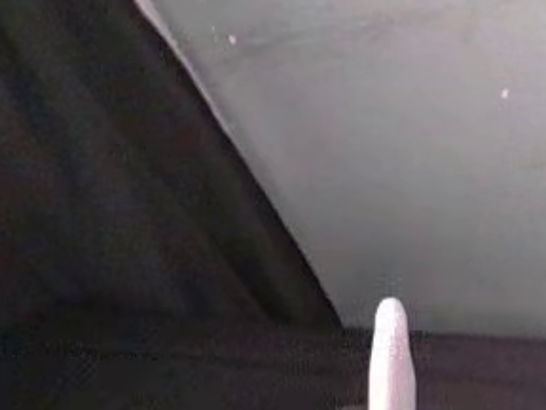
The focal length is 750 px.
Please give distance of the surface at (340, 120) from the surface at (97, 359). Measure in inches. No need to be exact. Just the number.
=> 15
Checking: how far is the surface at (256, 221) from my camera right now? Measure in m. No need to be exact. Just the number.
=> 1.04
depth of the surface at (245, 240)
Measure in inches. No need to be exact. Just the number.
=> 41
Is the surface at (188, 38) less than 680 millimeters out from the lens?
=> No.
